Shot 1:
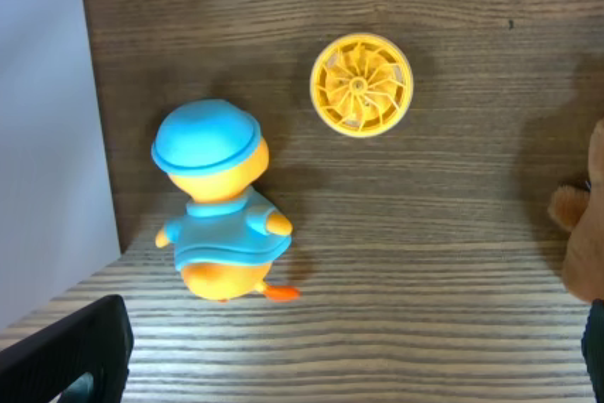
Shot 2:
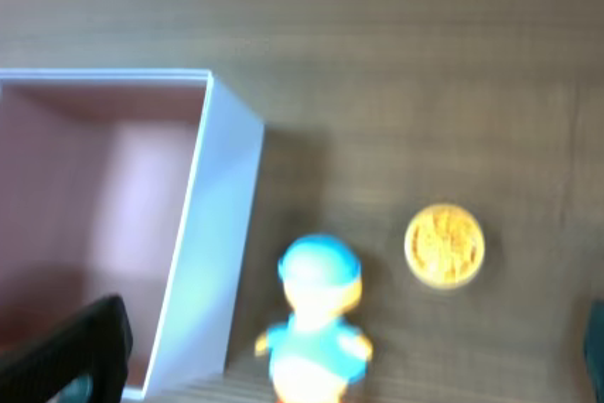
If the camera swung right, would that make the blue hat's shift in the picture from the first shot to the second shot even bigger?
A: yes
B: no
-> B
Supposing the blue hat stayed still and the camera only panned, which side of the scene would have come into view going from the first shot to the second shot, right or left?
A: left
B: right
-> A
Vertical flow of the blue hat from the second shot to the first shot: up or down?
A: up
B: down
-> A
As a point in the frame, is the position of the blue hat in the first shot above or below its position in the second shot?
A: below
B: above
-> B
